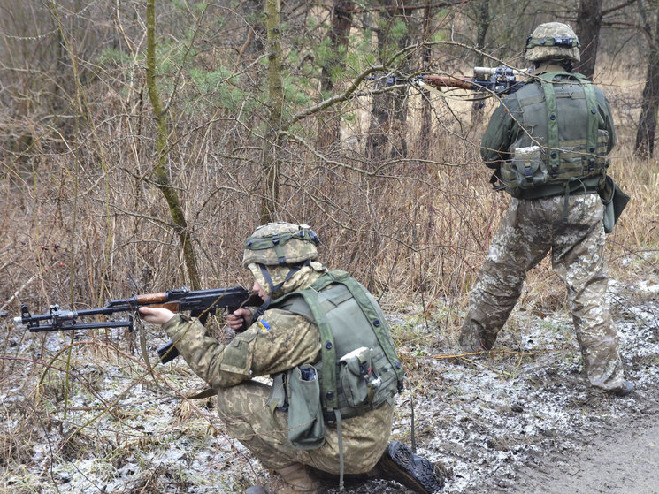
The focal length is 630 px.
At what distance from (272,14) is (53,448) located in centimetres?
293

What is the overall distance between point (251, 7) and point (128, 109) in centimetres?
286

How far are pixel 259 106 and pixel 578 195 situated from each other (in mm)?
2332

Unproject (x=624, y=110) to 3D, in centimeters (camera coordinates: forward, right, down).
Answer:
(1285, 607, -282)

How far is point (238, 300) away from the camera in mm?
3028

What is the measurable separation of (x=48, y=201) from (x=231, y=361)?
3.01 meters

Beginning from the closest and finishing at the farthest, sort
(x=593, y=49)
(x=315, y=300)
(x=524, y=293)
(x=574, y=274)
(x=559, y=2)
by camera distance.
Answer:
(x=315, y=300), (x=574, y=274), (x=524, y=293), (x=593, y=49), (x=559, y=2)

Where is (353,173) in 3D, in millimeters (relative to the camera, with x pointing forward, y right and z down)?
(5492, 210, -645)

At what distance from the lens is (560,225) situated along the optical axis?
415cm

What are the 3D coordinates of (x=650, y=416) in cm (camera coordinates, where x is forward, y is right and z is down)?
(387, 199, 105)

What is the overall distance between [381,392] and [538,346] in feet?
8.13

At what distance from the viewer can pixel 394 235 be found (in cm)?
559

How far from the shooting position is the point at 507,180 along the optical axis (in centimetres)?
425

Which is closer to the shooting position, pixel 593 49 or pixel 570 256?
pixel 570 256

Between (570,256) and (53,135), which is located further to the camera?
(53,135)

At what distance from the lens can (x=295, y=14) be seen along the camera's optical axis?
7711mm

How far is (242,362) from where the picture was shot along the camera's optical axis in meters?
2.65

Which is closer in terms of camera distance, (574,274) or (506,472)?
(506,472)

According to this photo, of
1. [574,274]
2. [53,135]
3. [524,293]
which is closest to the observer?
[574,274]

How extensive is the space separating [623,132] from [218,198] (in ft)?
33.9

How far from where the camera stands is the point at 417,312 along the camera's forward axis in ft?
17.5

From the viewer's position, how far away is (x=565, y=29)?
163 inches

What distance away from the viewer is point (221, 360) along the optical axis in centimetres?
267
